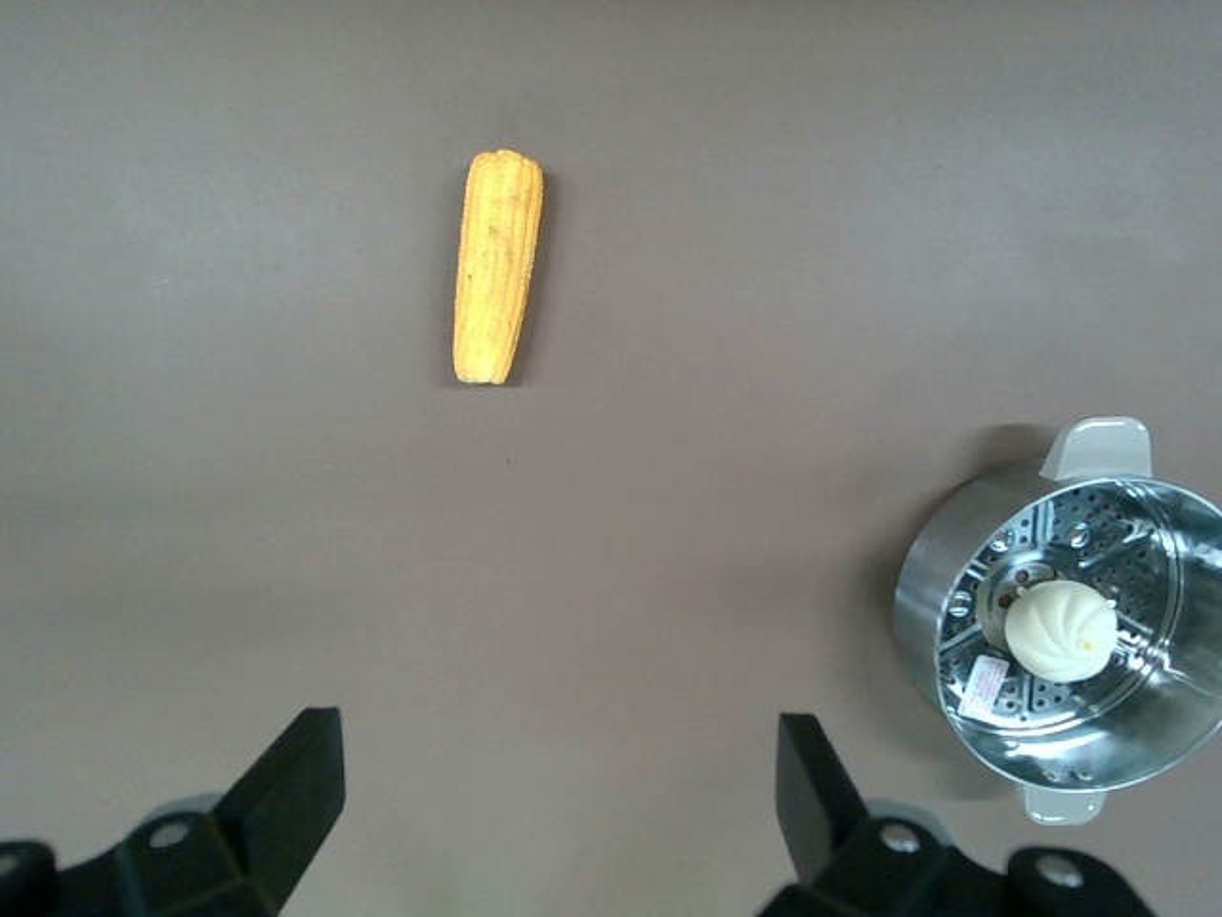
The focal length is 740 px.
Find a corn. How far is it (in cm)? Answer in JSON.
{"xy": [503, 209], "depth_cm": 48.3}
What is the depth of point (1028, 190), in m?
0.54
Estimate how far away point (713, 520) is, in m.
0.57
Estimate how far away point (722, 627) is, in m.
0.59
